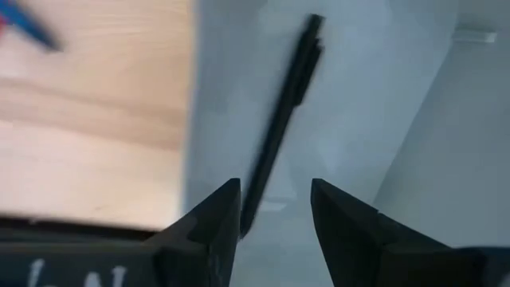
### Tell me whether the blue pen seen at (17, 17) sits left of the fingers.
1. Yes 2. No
1.

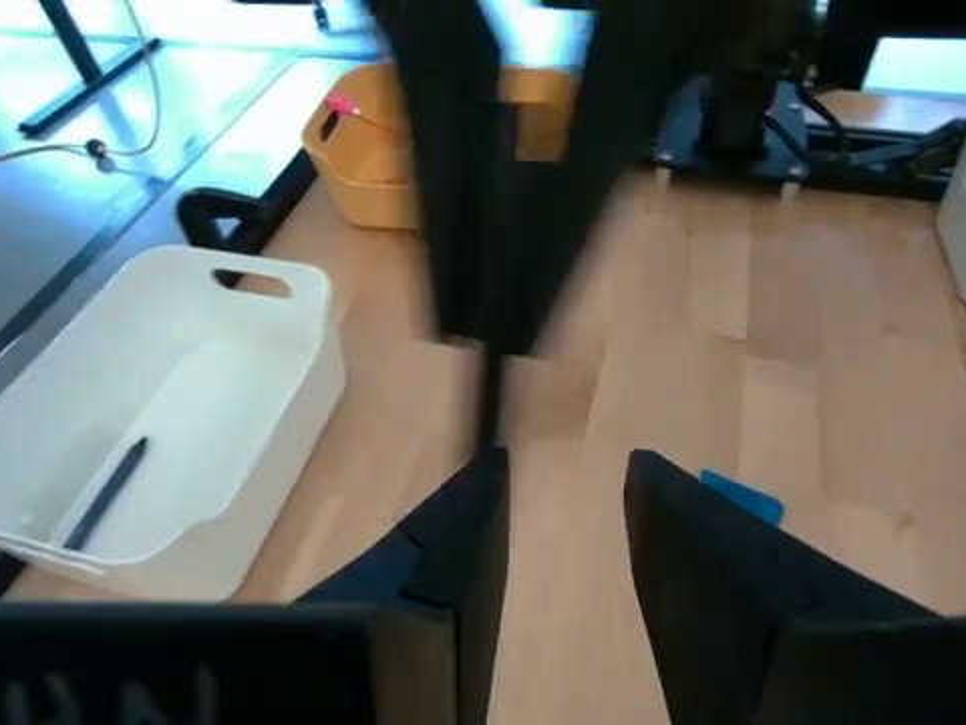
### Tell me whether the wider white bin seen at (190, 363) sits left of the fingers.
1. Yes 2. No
1.

